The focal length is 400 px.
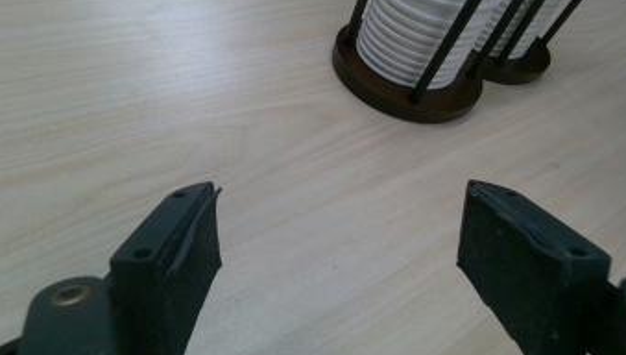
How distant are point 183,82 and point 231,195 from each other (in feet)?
0.286

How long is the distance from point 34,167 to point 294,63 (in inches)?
6.48

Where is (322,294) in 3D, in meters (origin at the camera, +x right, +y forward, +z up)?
(0.004, 0.171, -0.050)

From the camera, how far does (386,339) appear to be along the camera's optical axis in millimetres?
165

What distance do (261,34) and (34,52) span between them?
14.1 cm

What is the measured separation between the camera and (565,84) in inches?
13.19

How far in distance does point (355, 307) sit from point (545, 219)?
106 millimetres

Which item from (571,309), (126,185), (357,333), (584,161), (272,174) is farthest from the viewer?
(584,161)

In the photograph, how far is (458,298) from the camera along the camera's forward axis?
18.4 cm

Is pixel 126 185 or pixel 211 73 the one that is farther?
pixel 211 73

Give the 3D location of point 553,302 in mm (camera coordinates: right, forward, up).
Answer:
(41, 69, -21)

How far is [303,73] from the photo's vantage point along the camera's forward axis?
26.7cm

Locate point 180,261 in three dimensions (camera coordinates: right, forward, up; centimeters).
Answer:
(-2.4, 7.2, -1.5)

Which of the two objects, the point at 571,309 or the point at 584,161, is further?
the point at 584,161

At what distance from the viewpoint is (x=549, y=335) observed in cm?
7.0

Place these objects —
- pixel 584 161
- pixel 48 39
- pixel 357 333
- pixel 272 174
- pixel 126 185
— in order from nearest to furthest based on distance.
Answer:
pixel 357 333
pixel 126 185
pixel 272 174
pixel 48 39
pixel 584 161

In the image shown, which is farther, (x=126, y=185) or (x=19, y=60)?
(x=19, y=60)

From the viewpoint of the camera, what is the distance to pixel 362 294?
0.574ft

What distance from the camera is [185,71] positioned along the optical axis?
0.797 feet

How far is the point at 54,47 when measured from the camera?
0.232 m

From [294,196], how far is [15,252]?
0.120 metres

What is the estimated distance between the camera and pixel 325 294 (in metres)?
0.171

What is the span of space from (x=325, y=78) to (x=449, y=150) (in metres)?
0.092
